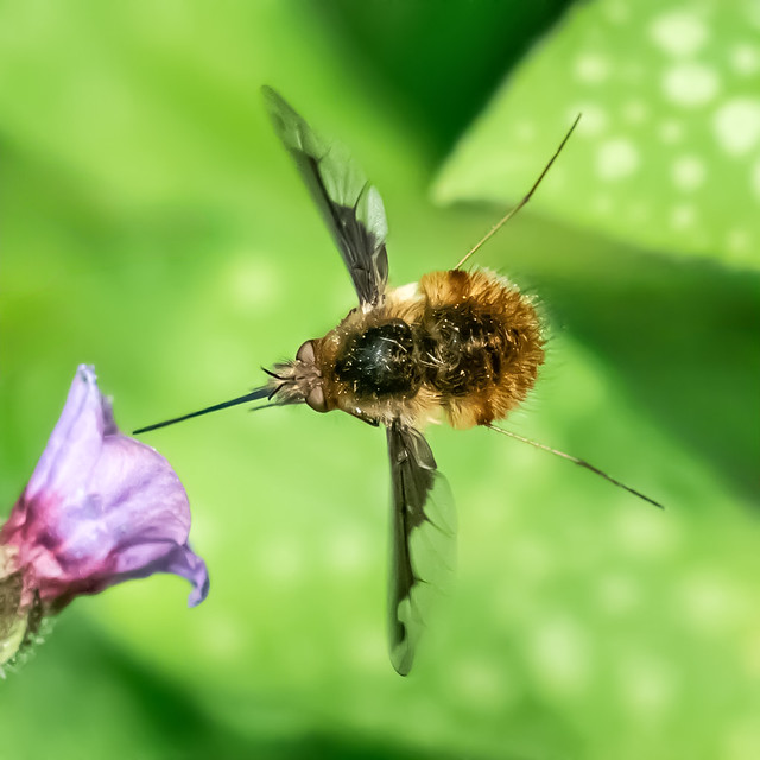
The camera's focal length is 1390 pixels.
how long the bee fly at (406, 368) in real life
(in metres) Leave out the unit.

0.025

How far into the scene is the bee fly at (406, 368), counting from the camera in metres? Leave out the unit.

0.056

